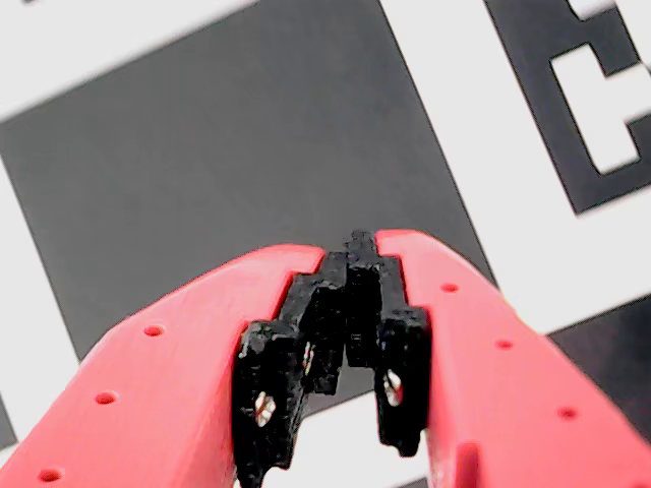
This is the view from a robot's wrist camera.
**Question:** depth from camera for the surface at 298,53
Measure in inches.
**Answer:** 4.1 in

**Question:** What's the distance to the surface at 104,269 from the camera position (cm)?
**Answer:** 11.0 cm

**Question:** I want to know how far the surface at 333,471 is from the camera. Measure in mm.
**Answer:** 97 mm

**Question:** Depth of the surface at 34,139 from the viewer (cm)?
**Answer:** 11.5 cm

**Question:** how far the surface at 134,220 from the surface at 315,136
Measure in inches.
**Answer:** 1.3 in

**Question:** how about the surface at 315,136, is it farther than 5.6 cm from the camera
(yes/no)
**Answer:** yes

